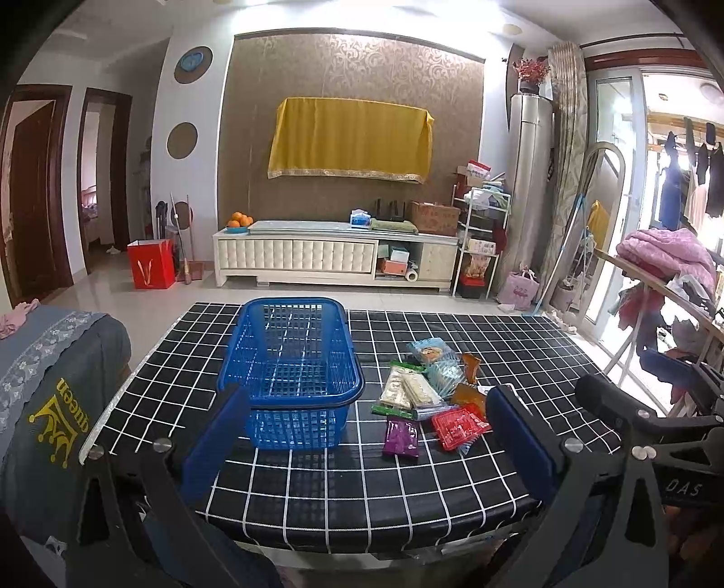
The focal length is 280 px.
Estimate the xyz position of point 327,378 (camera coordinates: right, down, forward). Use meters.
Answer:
(-0.072, 0.137, 0.499)

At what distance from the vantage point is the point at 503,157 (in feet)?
6.210

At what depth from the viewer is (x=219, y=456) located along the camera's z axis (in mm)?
76

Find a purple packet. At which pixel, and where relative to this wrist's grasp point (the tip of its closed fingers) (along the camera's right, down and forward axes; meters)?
(401, 436), offset (0.052, 0.163, 0.249)

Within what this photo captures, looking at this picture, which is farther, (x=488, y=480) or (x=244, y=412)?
(x=488, y=480)

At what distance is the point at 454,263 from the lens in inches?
76.50

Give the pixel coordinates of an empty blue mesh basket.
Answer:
[289,362]

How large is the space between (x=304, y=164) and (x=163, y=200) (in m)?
1.244

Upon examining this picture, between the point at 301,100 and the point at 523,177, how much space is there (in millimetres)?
1706

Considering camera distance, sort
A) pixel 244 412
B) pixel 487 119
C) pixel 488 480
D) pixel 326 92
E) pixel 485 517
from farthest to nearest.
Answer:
pixel 487 119, pixel 326 92, pixel 488 480, pixel 485 517, pixel 244 412

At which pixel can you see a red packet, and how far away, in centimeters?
(457,425), 37.5 centimeters

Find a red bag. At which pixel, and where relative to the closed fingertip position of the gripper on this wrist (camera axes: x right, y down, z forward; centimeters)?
(151,265), offset (-157.1, -32.1, 143.4)

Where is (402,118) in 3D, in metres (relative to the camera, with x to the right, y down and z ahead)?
(0.262, -1.350, 1.680)

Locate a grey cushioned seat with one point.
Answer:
[49, 388]

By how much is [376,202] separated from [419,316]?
1.459 meters

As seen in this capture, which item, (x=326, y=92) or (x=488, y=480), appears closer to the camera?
(x=488, y=480)

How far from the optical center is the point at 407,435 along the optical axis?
383 millimetres

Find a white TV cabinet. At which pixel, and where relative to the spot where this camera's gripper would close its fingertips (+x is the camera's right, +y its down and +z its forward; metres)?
[335,253], offset (-0.207, -0.374, 1.677)

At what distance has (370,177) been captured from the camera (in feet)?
6.165

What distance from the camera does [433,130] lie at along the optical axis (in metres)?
1.792

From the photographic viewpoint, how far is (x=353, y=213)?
6.287 ft

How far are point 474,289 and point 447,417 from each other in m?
1.730

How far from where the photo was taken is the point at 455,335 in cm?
67.5
